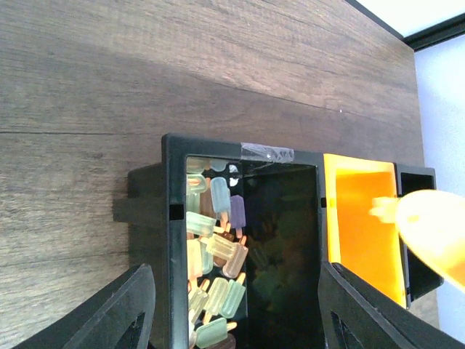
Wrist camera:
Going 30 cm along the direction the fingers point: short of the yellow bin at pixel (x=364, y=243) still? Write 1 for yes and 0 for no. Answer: 0
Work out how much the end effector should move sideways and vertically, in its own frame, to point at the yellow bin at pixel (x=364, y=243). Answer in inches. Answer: right: 4.7 and down: 3.8
